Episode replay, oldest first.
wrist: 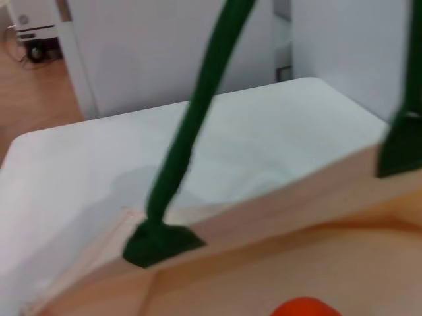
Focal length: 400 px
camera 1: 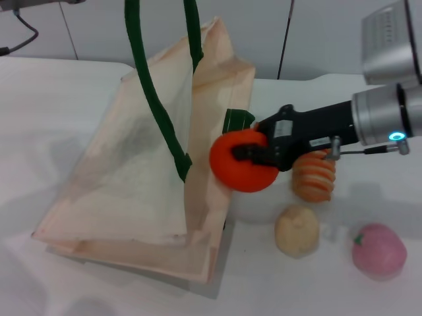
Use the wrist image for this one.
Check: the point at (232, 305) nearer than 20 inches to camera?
yep
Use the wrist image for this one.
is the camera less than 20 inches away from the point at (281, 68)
nope
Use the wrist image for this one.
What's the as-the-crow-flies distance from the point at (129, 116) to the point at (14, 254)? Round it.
13 inches
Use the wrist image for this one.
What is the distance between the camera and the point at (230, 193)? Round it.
19 inches
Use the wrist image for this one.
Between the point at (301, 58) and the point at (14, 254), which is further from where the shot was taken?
the point at (301, 58)
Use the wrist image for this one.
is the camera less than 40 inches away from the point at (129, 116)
yep
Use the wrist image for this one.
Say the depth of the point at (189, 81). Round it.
31 inches
